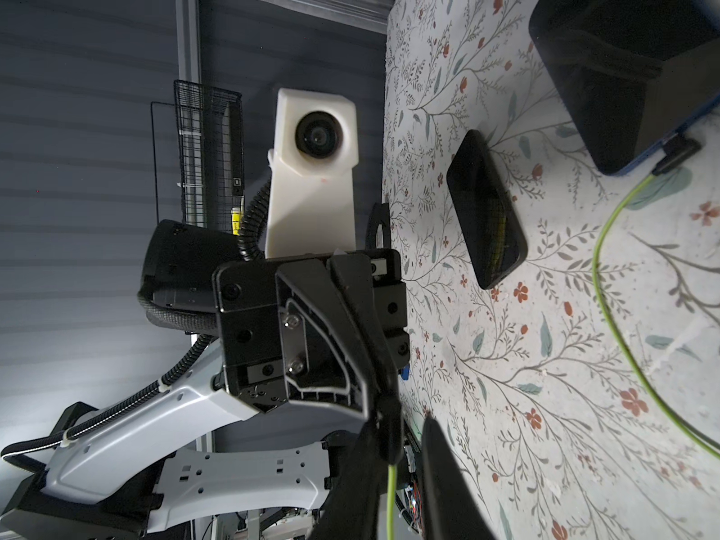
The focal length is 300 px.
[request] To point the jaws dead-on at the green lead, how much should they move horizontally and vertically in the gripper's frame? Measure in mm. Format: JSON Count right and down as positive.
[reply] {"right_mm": 121, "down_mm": -19}
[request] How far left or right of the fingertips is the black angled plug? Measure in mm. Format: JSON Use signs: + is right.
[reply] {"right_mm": 133}
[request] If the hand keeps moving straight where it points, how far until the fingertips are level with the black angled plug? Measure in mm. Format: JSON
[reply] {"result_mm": 93}
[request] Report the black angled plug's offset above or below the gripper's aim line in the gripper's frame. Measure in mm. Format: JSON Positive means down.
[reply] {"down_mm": -68}
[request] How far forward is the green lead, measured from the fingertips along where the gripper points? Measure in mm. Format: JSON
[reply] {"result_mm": 114}
